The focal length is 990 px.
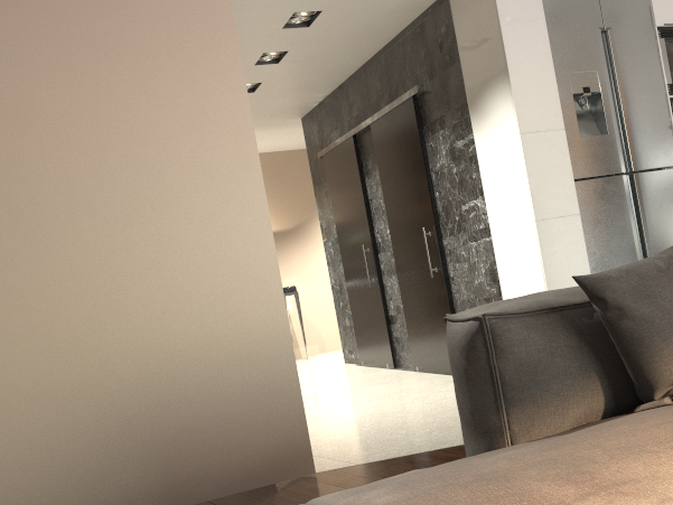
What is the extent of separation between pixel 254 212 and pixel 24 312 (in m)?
0.99

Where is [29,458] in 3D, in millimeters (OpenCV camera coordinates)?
(-1182, 809, 4134)

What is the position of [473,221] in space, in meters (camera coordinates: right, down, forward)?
(0.89, -0.21, 6.38)

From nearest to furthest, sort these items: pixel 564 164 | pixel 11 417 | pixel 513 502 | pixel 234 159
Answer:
pixel 513 502, pixel 11 417, pixel 234 159, pixel 564 164

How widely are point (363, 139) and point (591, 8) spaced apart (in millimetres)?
2834

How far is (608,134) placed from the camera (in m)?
5.82

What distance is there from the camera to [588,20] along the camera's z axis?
5844 millimetres

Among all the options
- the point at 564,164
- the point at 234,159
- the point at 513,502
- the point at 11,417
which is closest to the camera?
the point at 513,502

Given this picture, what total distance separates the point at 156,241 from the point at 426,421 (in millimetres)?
1773

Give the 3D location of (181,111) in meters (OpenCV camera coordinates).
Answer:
(-0.64, -0.60, 4.38)

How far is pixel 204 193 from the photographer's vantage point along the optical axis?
4.38 m

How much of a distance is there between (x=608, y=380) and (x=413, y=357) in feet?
18.8

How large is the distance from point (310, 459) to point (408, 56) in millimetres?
3544

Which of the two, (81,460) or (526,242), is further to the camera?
(526,242)

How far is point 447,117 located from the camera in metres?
6.51

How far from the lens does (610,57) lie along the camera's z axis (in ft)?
19.4

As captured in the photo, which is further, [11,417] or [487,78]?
[487,78]

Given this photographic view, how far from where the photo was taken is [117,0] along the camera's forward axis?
14.3 ft

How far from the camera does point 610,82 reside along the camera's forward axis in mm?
5928

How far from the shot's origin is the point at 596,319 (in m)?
2.20

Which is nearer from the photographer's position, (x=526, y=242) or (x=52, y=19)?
(x=52, y=19)

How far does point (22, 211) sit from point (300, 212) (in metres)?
8.07

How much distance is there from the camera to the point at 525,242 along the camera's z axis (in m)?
5.70
